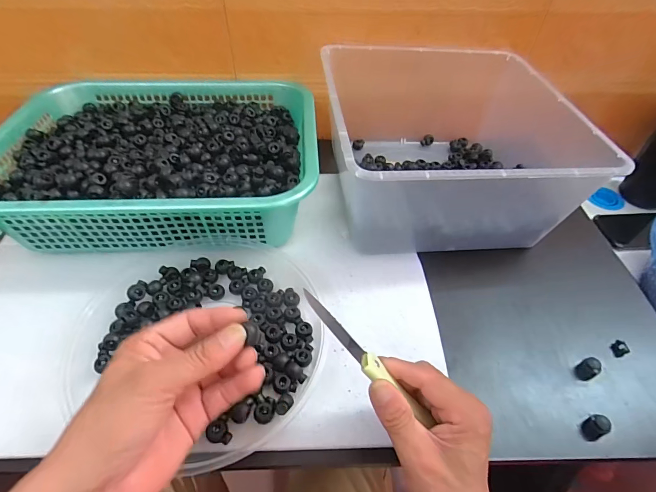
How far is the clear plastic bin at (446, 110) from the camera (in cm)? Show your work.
Edge pixels: (334, 155), (630, 157)
Physical span ≈ 39.9 cm
Span in pixels = sqrt((630 - 334)^2 + (157 - 155)^2) = 296 px
Focal length ≈ 370 px
Distance = focal length * physical span / span in pixels = 370 * 39.9 / 296 = 49.9 cm
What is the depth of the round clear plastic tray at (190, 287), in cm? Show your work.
Edge pixels: (66, 363), (320, 363)
Physical span ≈ 25.3 cm
Span in pixels = 320 - 66 = 254 px
Distance = focal length * physical span / span in pixels = 370 * 25.3 / 254 = 36.9 cm
